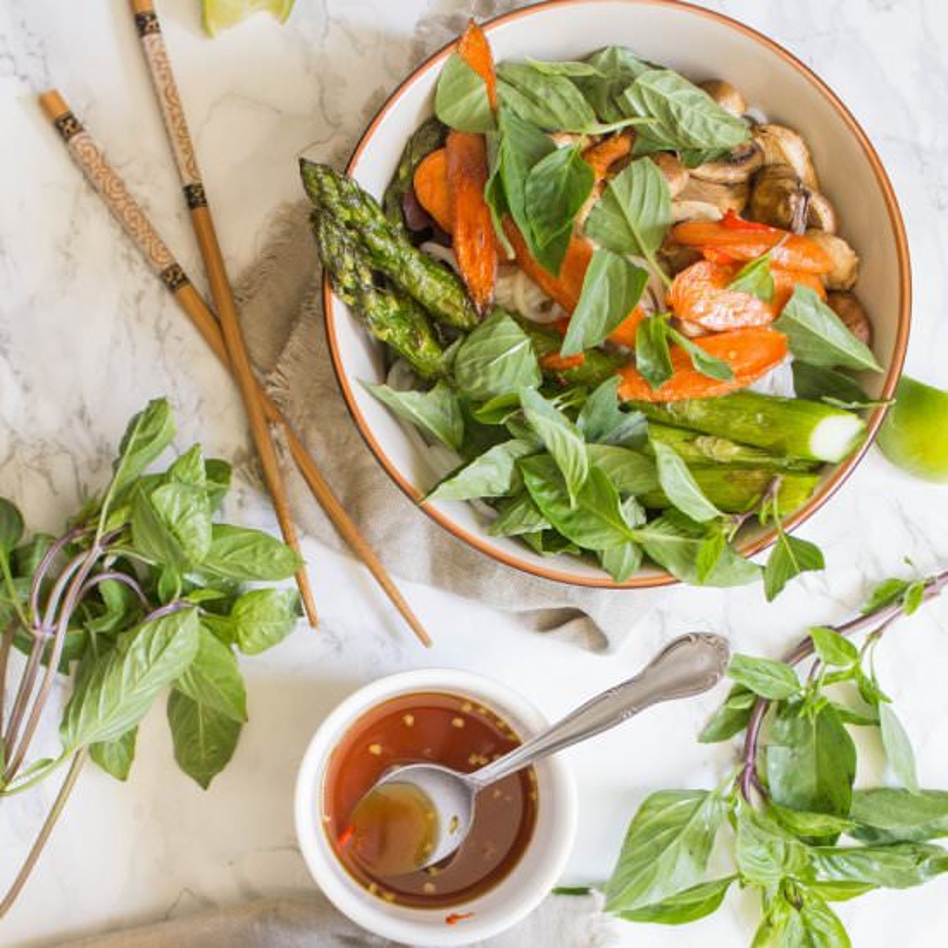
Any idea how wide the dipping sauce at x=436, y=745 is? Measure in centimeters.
7.4
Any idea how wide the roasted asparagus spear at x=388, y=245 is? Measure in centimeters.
1.5
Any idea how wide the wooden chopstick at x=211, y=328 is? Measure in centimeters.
0.6
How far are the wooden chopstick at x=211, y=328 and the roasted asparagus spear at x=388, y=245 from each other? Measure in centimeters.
8.0
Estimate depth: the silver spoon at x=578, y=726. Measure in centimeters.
58.9
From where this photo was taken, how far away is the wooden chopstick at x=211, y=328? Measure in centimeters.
61.7
